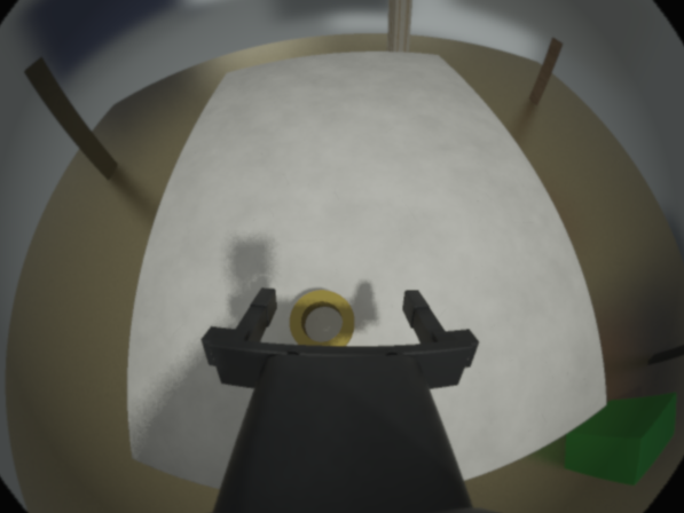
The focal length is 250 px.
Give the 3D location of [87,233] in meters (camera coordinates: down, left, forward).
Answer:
(-0.201, 2.371, 1.476)

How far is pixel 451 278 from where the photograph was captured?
21.7 centimetres

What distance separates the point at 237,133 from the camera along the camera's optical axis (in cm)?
32.8

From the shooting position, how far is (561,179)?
57.81 inches

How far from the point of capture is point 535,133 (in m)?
1.723

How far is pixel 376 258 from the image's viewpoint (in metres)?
0.229

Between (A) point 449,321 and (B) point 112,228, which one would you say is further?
(B) point 112,228

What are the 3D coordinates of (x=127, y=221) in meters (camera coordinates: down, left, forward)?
(-0.268, 1.702, 1.474)

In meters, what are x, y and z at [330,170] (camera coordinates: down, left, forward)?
(-0.100, 0.013, 0.280)

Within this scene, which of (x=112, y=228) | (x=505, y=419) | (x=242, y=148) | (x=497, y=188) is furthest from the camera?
(x=112, y=228)

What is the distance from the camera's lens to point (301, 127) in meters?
0.320

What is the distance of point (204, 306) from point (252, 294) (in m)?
0.053

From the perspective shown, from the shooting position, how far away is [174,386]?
180 millimetres

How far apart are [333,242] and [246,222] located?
0.098 meters

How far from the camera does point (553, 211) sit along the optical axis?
0.803 ft

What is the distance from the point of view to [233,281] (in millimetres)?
226

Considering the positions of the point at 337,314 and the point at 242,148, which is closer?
the point at 337,314

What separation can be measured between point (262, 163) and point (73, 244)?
2.756m

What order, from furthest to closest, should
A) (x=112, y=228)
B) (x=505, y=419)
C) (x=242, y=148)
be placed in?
(x=112, y=228), (x=242, y=148), (x=505, y=419)

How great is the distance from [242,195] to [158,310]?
16.3 cm

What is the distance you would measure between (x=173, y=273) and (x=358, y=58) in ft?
1.792

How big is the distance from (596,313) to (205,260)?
1985mm
